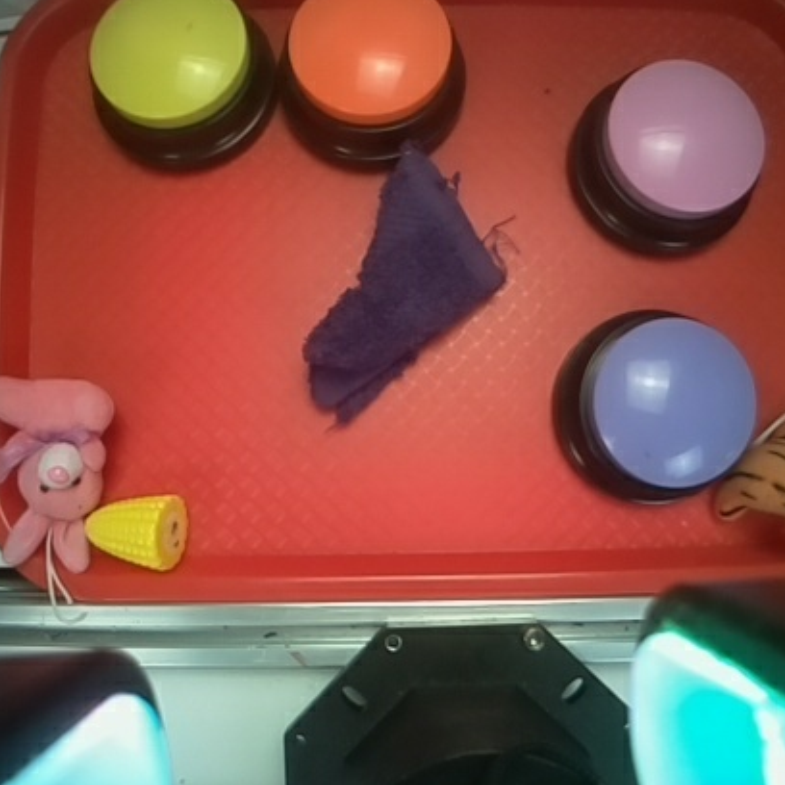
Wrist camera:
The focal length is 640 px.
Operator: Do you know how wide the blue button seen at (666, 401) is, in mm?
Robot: 76 mm.
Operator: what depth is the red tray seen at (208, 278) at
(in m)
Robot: 0.29 m.
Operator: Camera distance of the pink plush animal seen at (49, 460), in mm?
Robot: 266 mm.
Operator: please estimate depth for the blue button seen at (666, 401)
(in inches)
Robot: 10 in.
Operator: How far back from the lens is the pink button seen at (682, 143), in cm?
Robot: 26 cm.
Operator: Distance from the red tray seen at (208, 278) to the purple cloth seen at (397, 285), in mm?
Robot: 87 mm.
